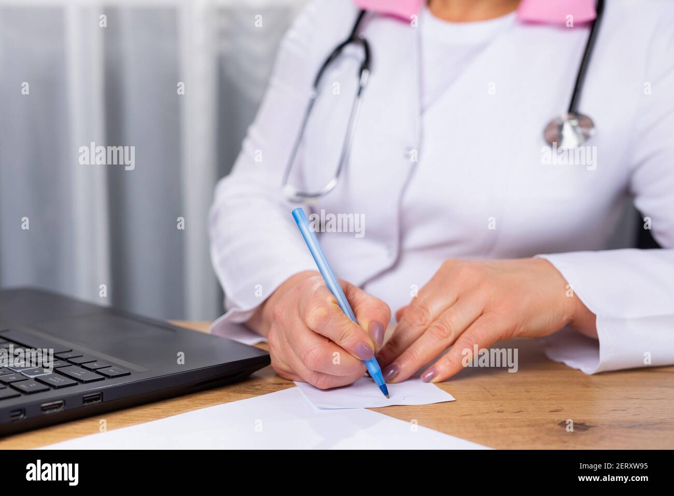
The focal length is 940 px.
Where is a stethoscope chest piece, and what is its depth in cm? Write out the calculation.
Location: (569, 130)
Endpoints: (544, 136), (593, 125)
Size in the image = √((593 - 544)² + (136 - 125)²) = 50 px
True size ≈ 4.2 cm
Distance from the camera = focal length × true size / size in the image = 940 × 4.2 / 50 = 79.0 cm
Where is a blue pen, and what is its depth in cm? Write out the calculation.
Location: (334, 287)
Endpoints: (295, 208), (388, 396)
Size in the image = √((388 - 295)² + (396 - 208)²) = 210 px
True size ≈ 13.5 cm
Distance from the camera = focal length × true size / size in the image = 940 × 13.5 / 210 = 60.4 cm
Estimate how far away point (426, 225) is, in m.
0.853
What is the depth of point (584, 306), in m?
0.680
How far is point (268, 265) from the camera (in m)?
0.754
